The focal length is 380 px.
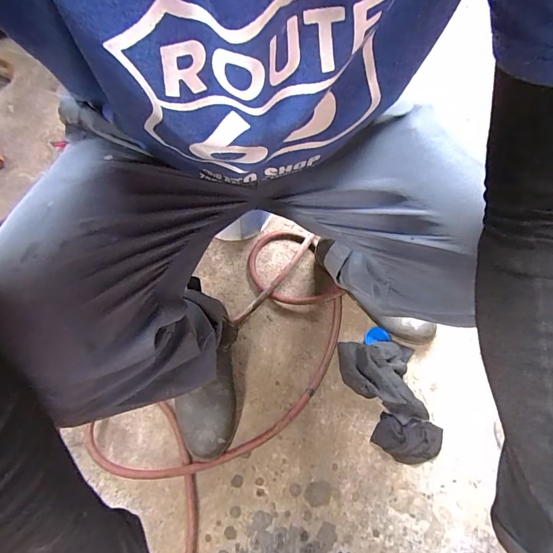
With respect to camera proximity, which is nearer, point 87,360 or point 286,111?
point 286,111

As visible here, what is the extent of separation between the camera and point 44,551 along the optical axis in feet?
0.677

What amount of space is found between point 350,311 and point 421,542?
1.228ft

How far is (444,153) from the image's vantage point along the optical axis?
320mm

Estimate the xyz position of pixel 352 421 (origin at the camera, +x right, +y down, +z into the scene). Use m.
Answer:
(0.129, 0.245, 0.639)

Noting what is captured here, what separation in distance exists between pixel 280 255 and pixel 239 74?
56.7 centimetres

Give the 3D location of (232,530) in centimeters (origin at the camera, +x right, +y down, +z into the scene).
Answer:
(-6.8, 39.0, 58.0)

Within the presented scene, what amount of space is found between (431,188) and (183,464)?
54.7 centimetres

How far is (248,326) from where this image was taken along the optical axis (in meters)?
0.696

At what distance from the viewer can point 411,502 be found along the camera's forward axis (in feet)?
1.955

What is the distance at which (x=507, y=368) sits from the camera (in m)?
0.236

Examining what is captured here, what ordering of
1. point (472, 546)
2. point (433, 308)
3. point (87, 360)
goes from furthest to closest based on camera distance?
point (472, 546) → point (433, 308) → point (87, 360)

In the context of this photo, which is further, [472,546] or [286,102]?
[472,546]

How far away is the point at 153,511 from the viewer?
0.586 metres

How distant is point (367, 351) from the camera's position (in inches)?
25.18

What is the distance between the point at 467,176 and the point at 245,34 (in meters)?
0.223

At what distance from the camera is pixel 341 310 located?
70.0cm

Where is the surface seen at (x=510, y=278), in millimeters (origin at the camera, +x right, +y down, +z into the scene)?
(144, 1, 232)

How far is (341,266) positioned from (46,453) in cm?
41.7

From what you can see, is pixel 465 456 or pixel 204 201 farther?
pixel 465 456

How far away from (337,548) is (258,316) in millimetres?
384

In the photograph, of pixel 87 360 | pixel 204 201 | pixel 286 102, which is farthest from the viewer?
pixel 204 201

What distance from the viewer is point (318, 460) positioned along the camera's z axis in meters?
0.618
